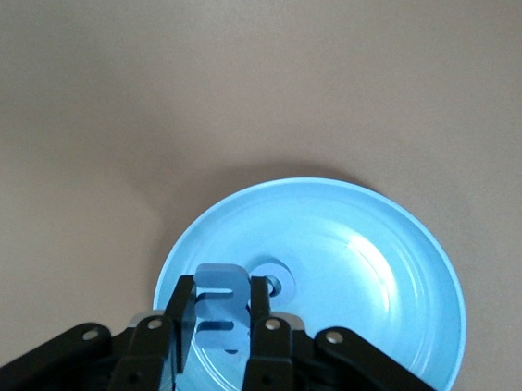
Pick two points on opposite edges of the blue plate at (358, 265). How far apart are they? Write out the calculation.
Actual span ≈ 17.4 cm
Opposite edges: (189, 227), (463, 306)
Span in pixels = √((463 − 189)² + (306 − 227)²) = 285 px
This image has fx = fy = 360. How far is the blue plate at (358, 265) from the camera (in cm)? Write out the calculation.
Depth = focal length × actual span ÷ span in pixels = 360 × 17.4 ÷ 285 = 22.0 cm
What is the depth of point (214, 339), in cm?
14.2
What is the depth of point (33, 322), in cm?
26.9
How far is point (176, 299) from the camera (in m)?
0.14
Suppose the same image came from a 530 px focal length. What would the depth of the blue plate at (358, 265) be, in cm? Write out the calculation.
Depth = focal length × actual span ÷ span in pixels = 530 × 17.4 ÷ 285 = 32.4 cm
